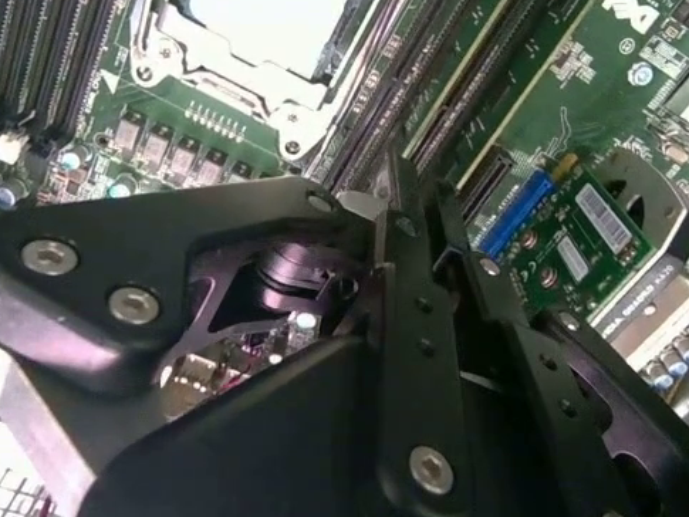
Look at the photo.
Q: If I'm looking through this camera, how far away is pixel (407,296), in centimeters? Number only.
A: 9.8
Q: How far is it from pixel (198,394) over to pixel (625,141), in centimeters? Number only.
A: 20.0
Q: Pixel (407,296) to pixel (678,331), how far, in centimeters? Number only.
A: 18.2
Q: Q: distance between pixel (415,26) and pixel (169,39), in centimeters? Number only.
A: 8.0
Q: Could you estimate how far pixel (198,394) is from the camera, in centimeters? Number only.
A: 24.9
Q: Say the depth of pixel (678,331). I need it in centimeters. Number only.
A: 22.6
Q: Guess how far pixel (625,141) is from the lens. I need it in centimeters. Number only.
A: 19.8
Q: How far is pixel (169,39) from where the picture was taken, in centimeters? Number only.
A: 18.3
